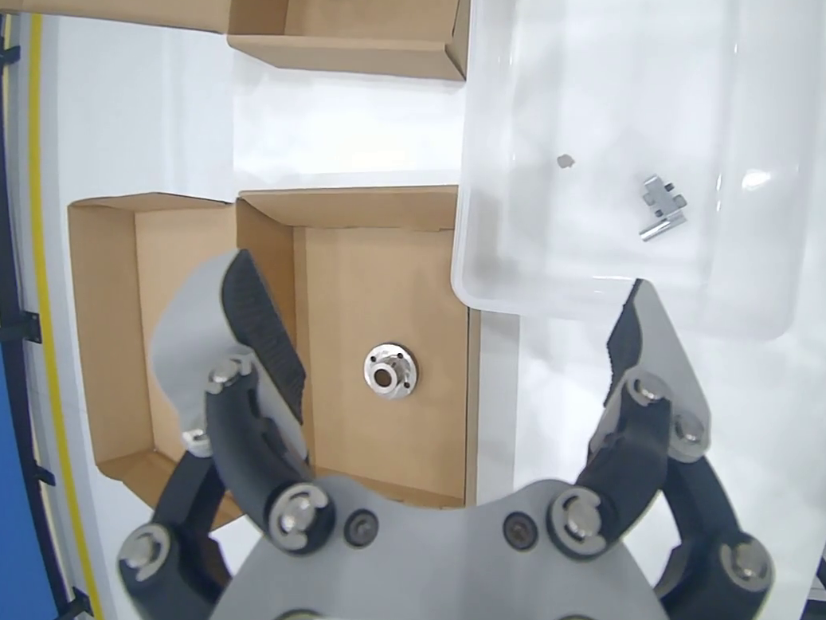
To get the round metal flange over to the small grey metal bracket, would it have to go right or left in the image?
=> right
Is the round metal flange too wide for a parallel gripper with a 12 centimeters stroke?
=> no
To drag the round metal flange across to the small grey metal bracket, does it go up or down in the image?
=> up
